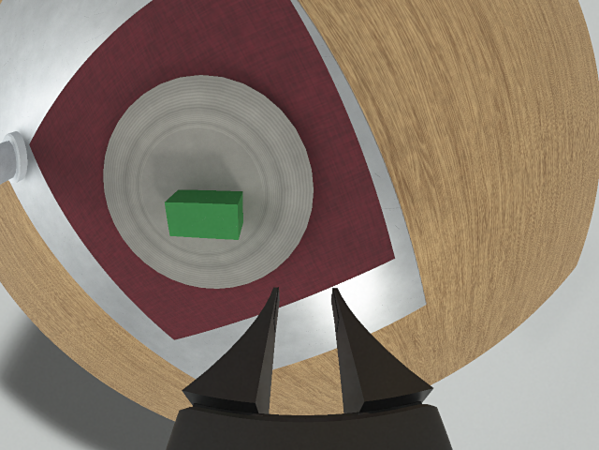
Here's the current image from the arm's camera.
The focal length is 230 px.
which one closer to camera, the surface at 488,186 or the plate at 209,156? the plate at 209,156
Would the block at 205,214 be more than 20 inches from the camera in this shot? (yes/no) no
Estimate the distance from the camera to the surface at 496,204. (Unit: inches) about 53 inches
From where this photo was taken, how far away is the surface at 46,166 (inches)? about 8 inches
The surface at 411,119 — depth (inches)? about 41 inches
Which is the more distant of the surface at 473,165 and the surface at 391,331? the surface at 391,331
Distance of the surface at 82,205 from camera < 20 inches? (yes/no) yes
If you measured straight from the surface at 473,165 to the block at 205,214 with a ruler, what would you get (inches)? about 63 inches
